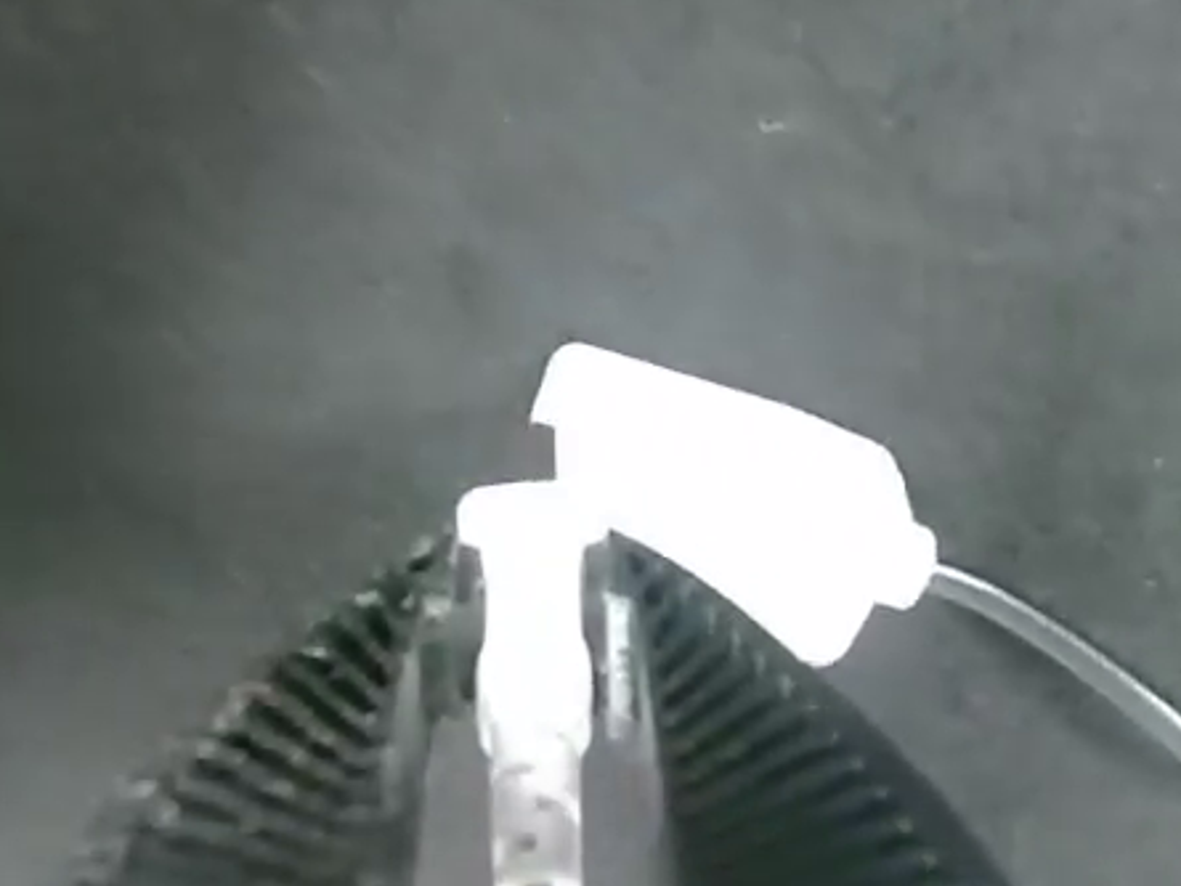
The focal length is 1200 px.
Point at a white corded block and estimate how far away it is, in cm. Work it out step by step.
Position in the image: (784, 507)
Edges: (556, 356), (912, 601)
Size in pixels = √((912 − 556)² + (601 − 356)²) = 432 px
Real size ≈ 6.4 cm
Distance = focal length × real size ÷ size in pixels = 1200 × 6.4 ÷ 432 = 17.8 cm
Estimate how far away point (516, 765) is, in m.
0.118
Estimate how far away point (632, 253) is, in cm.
15.7
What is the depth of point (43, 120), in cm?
15.2
